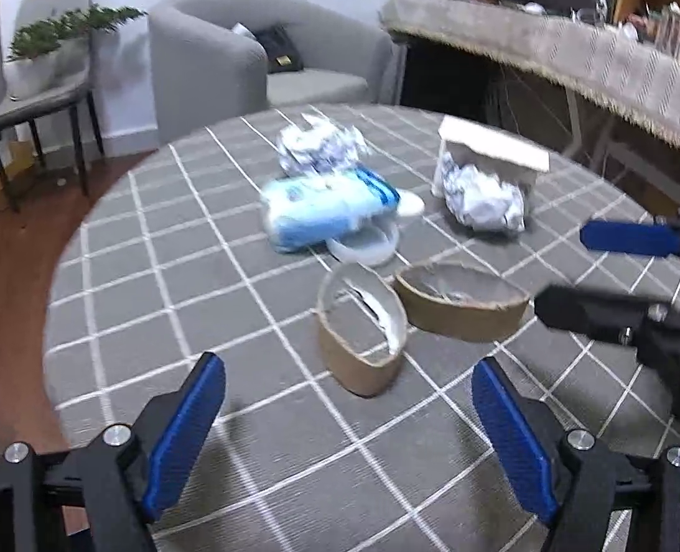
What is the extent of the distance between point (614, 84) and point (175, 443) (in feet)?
3.236

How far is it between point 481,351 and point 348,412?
0.067 meters

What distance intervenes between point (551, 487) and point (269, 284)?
0.151m

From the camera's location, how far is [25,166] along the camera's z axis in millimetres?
1127

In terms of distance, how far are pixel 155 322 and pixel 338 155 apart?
0.158 meters

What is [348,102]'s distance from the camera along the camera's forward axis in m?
1.111

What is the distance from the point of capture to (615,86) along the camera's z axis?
2.054 ft

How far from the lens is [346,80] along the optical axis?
1.129 m

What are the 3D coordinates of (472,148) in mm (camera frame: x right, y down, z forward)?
(80, -76, 211)

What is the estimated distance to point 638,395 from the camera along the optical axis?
14.0 centimetres

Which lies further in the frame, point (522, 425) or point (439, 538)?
point (439, 538)

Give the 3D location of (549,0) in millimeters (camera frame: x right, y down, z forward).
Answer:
(814, -1058, 1026)

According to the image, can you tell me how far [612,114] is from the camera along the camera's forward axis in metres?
0.879

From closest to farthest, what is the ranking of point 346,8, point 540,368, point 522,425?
point 522,425
point 540,368
point 346,8

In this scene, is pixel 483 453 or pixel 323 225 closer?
pixel 483 453

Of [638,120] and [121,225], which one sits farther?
[638,120]

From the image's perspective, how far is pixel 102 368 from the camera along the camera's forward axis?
5.38 inches

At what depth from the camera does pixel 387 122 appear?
0.378 meters

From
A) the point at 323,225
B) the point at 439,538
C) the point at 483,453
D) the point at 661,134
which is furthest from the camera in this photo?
the point at 661,134

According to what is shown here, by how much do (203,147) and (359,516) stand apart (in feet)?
0.980

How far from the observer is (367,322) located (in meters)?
0.171

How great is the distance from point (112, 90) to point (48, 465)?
166.6 cm

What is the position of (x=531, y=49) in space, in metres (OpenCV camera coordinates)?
(0.531, -0.622, 0.824)
